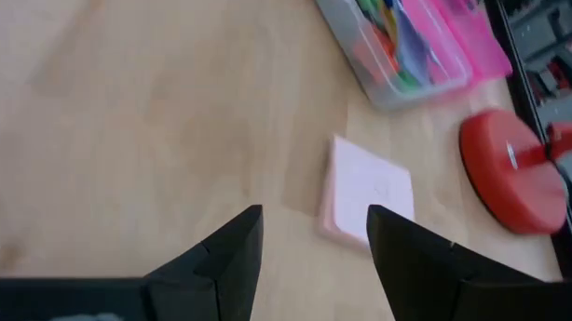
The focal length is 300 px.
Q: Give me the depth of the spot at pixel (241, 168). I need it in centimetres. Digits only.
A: 18.3
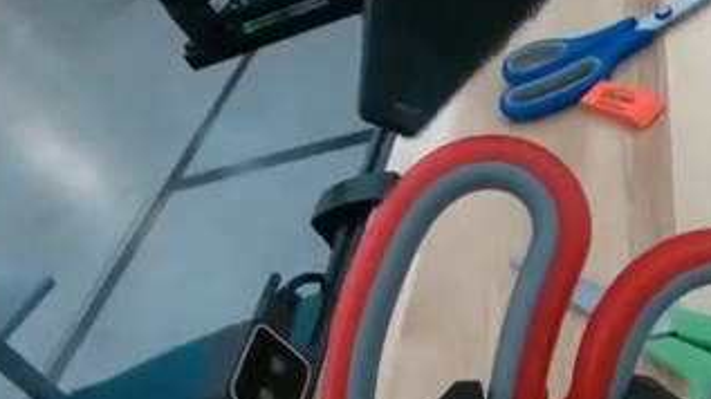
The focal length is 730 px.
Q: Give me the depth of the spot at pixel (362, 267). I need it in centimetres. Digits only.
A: 10.3
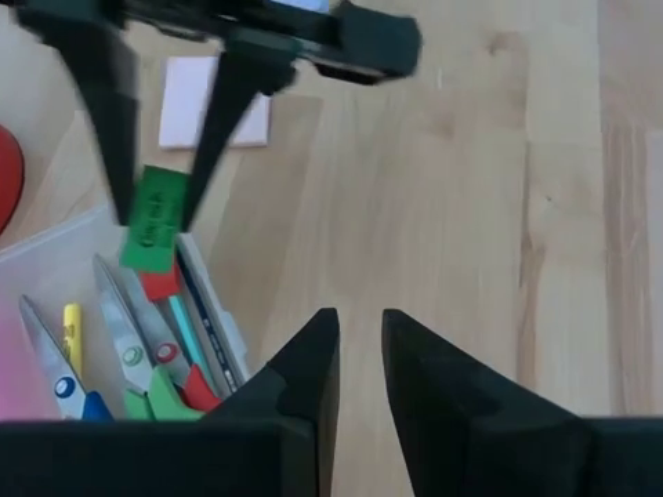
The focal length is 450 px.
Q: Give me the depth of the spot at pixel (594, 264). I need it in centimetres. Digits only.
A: 26.1
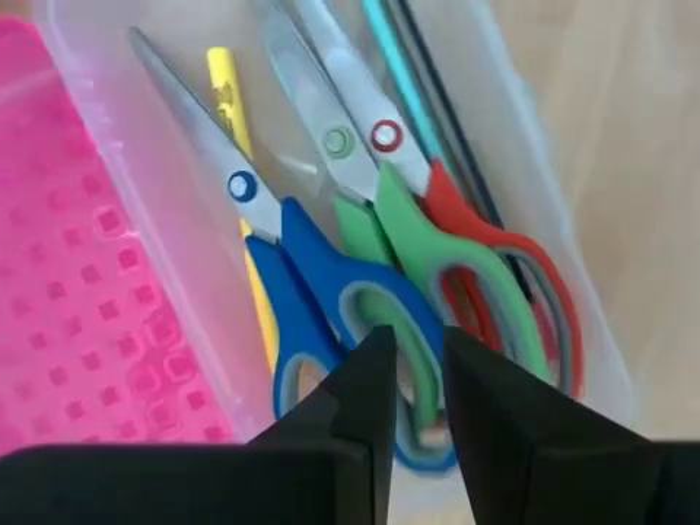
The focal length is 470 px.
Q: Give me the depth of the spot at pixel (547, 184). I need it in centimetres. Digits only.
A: 16.9
